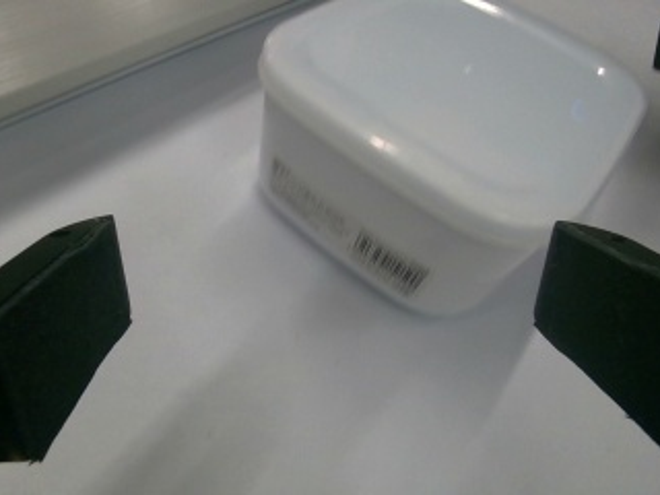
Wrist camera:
Work out how far the barcode label at pixel <394, 260> is from the camera's viewpoint. (Unit: metres) -> About 0.159 m.
Please identify which of the point at <79, 250> and the point at <242, 285> is nearest the camera. -> The point at <79, 250>.
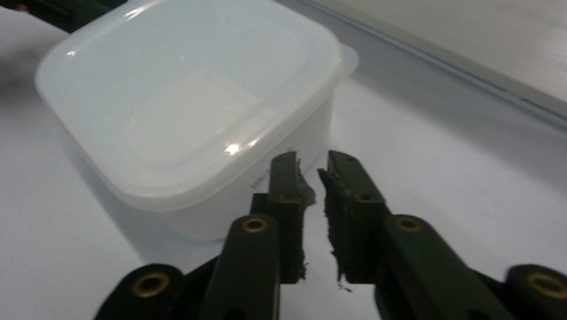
Work out how far the point at <229, 162> is from the camera's viewpoint. (Unit: metres) -> About 0.116 m.
Please identify which of the point at <513, 17> and the point at <513, 287> is nearest the camera. -> The point at <513, 287>.
